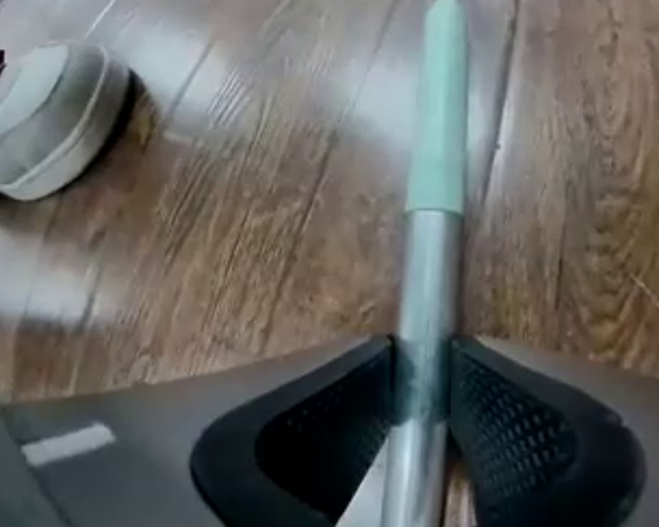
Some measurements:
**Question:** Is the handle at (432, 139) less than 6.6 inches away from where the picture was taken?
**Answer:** Yep.

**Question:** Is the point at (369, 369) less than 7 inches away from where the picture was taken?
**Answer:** Yep.

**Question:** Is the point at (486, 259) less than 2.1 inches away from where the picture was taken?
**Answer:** Nope.

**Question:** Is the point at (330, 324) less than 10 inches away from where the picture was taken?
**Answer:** Yep.

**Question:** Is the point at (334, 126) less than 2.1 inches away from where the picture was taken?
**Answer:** Nope.

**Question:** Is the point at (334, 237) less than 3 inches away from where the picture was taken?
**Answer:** Nope.

